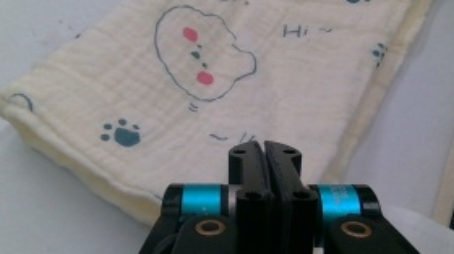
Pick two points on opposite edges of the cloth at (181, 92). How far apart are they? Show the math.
Actual span ≈ 17.1 cm
Opposite edges: (0, 92), (385, 92)
Span in pixels = 385 − 0 = 385 px
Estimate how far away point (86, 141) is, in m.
0.14
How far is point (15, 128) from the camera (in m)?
0.15
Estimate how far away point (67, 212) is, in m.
0.14
